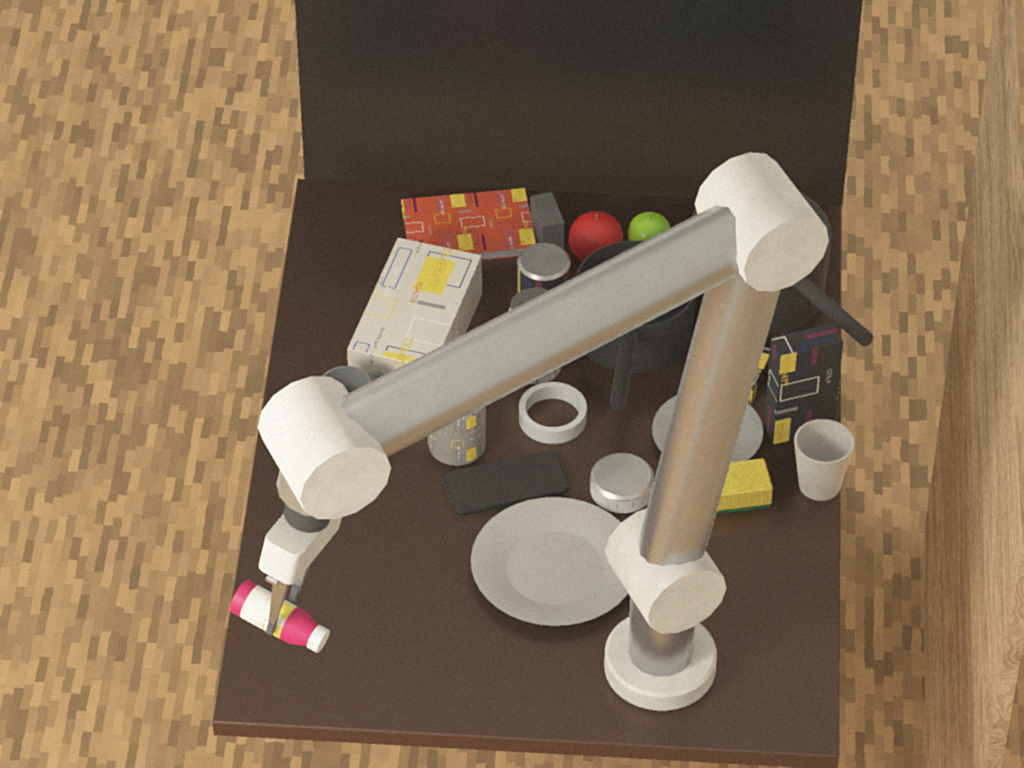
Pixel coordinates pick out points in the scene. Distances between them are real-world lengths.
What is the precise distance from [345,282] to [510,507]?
0.502m

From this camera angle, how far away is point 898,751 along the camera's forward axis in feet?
17.958

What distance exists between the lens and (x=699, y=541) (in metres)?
4.387

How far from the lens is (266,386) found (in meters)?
4.952

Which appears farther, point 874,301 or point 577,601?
point 874,301

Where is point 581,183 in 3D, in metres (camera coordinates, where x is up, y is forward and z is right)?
(0.304, 5.403, 0.105)

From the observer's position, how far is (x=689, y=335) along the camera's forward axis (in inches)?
196.41

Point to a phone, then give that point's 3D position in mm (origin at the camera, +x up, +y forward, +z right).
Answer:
(505, 482), at (-133, 4821, -9)

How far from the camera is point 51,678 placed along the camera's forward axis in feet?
18.260

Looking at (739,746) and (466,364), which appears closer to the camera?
(466,364)

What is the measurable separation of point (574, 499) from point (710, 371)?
635 mm

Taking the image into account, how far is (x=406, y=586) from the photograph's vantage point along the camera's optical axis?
15.440ft

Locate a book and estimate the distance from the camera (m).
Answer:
(472, 222), 5.152 m

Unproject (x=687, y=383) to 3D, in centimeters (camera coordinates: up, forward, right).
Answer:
(0.1, 423.2, 20.8)

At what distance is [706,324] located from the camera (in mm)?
4163

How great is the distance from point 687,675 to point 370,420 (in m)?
0.792

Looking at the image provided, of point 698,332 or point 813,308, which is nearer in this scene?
point 698,332

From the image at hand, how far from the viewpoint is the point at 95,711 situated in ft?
18.116

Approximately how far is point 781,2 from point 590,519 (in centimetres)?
85.5
